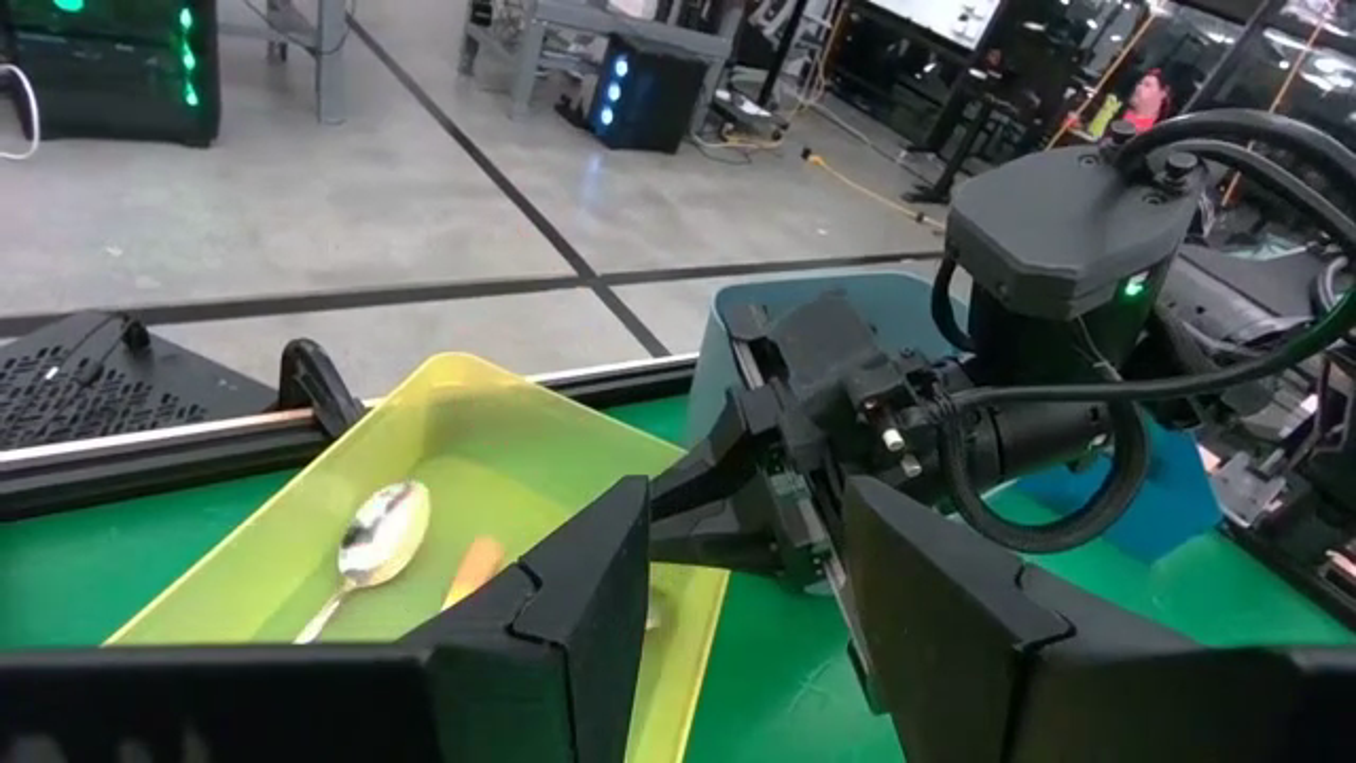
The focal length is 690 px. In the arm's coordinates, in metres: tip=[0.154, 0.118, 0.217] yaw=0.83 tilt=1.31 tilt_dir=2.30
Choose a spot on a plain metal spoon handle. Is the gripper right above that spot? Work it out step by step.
Plain metal spoon handle: at (318, 622)
Where the gripper would land: below the picture
Offset right in the picture ≈ -0.100 m
Offset up in the picture ≈ 0.104 m
Picture right, in the arm's axes = (cos(yaw), sin(yaw)) = (cos(0.83), sin(0.83)) = (0.675, 0.738)
Picture up, in the arm's axes = (-sin(yaw), cos(yaw)) = (-0.738, 0.675)
Move = offset right * picture right + offset up * picture up = -0.100 * (0.675, 0.738) + 0.104 * (-0.738, 0.675) = (-0.144, -0.004) m
New position = tip + move = (0.154, 0.118) + (-0.144, -0.004) = (0.010, 0.114) m
Length of the move = sqrt((-0.144)^2 + (-0.004)^2) = 0.144 m
Lined up (within 0.02 m)? 0.144 >= 0.02, so no
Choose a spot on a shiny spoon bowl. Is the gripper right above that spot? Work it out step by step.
Shiny spoon bowl: at (388, 528)
Where the gripper would land: below the picture
Offset right in the picture ≈ -0.086 m
Offset up in the picture ≈ 0.149 m
Picture right, in the arm's axes = (cos(yaw), sin(yaw)) = (cos(0.83), sin(0.83)) = (0.675, 0.738)
Picture up, in the arm's axes = (-sin(yaw), cos(yaw)) = (-0.738, 0.675)
Move = offset right * picture right + offset up * picture up = -0.086 * (0.675, 0.738) + 0.149 * (-0.738, 0.675) = (-0.168, 0.037) m
New position = tip + move = (0.154, 0.118) + (-0.168, 0.037) = (-0.014, 0.155) m
Length of the move = sqrt((-0.168)^2 + 0.037^2) = 0.172 m
Lined up (within 0.02 m)? 0.172 >= 0.02, so no
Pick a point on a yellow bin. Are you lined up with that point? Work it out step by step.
Yellow bin: at (515, 454)
Where the gripper would land: below the picture
Offset right in the picture ≈ -0.038 m
Offset up in the picture ≈ 0.218 m
Picture right, in the arm's axes = (cos(yaw), sin(yaw)) = (cos(0.83), sin(0.83)) = (0.675, 0.738)
Picture up, in the arm's axes = (-sin(yaw), cos(yaw)) = (-0.738, 0.675)
Move = offset right * picture right + offset up * picture up = -0.038 * (0.675, 0.738) + 0.218 * (-0.738, 0.675) = (-0.187, 0.119) m
New position = tip + move = (0.154, 0.118) + (-0.187, 0.119) = (-0.033, 0.237) m
Length of the move = sqrt((-0.187)^2 + 0.119^2) = 0.222 m
Lined up (within 0.02 m)? 0.222 >= 0.02, so no
